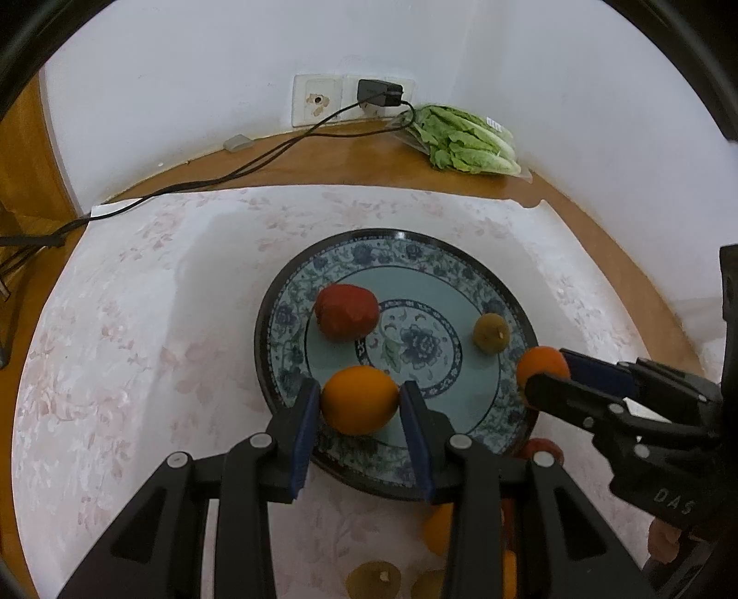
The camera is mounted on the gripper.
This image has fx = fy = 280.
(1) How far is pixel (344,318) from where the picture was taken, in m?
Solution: 0.142 m.
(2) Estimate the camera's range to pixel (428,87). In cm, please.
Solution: 44.3 cm.
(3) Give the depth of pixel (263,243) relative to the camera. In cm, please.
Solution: 20.3 cm.
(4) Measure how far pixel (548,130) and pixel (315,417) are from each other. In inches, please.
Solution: 25.7 in.
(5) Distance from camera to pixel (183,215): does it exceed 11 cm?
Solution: Yes.
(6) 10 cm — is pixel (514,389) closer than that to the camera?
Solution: No.
